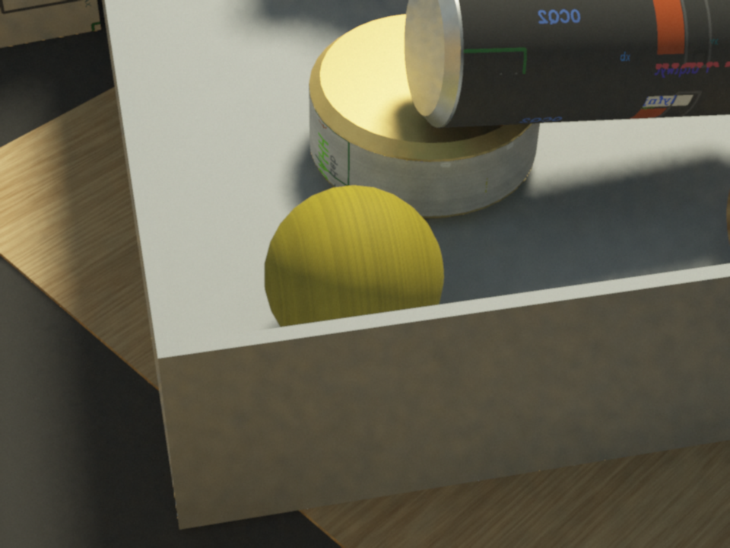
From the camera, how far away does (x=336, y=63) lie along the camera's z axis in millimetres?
527

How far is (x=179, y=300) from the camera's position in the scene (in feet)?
1.604

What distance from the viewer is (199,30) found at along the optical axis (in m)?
0.600

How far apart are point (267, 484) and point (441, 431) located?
53 millimetres

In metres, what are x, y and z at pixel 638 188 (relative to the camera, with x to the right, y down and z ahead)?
(0.101, -0.032, 0.534)

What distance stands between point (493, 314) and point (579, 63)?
0.118 metres

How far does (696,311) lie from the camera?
1.332ft

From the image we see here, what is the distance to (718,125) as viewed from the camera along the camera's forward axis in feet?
1.839

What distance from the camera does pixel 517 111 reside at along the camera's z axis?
1.565 feet

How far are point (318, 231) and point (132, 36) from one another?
0.199 metres

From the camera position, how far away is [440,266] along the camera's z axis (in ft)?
1.479

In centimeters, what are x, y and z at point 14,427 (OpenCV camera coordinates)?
(-11.0, 4.8, 45.4)

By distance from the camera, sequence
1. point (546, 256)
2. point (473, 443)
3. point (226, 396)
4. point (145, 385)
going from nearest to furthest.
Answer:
point (226, 396) → point (473, 443) → point (145, 385) → point (546, 256)

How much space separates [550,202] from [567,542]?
0.481 feet

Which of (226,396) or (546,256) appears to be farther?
(546,256)

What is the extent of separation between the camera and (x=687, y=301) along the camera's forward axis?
0.402 metres

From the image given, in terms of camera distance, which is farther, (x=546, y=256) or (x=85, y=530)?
(x=546, y=256)

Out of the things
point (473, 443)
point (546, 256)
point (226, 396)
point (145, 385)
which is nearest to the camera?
point (226, 396)

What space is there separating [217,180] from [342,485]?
15.0 cm

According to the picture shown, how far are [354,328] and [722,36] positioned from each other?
0.181 meters

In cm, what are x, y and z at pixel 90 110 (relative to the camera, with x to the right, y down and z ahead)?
(-10.7, -6.4, 56.6)

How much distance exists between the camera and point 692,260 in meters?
0.507
